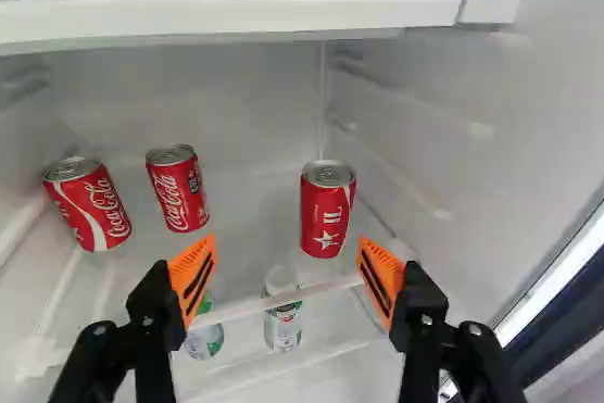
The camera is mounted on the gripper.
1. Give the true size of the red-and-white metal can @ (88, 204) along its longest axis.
11.2 centimetres.
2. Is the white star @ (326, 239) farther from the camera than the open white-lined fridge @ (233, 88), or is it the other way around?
The open white-lined fridge.
